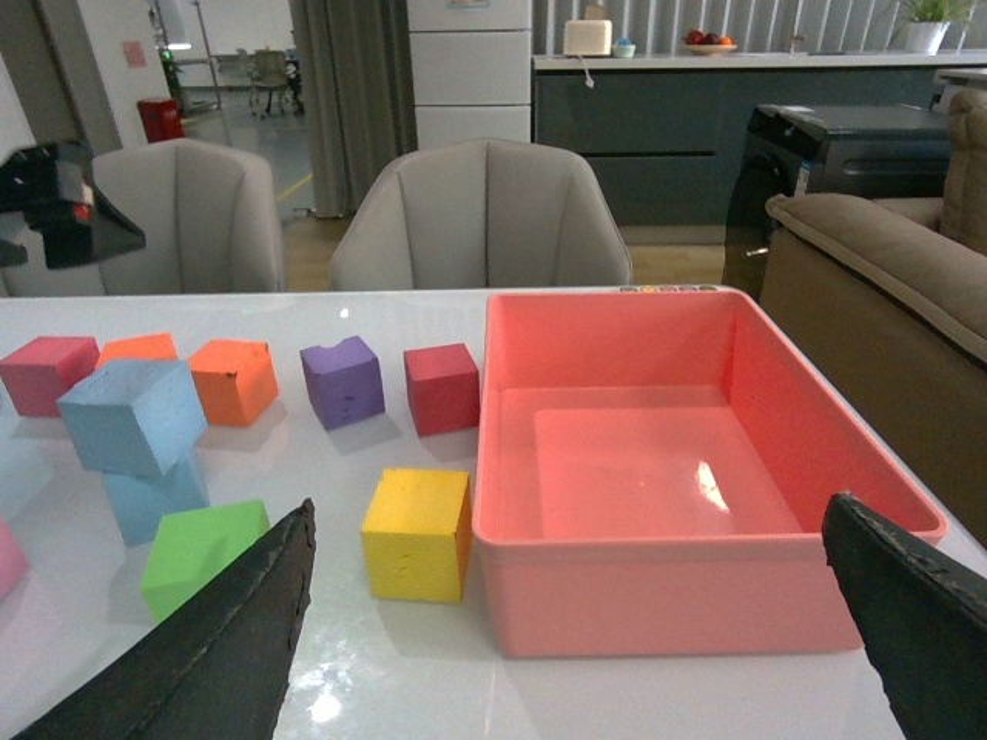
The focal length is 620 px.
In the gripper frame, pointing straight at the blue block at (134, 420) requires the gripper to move down.
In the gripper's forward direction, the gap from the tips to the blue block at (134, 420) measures 25 centimetres.
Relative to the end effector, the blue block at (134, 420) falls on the left.
